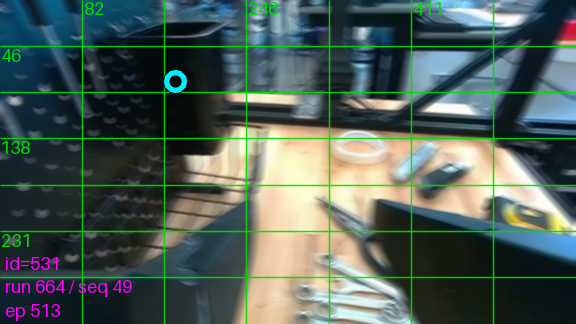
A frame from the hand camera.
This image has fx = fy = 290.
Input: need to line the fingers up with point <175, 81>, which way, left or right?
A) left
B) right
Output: A)
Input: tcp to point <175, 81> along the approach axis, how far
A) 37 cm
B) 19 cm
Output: B)
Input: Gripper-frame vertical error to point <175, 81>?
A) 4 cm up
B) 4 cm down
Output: A)
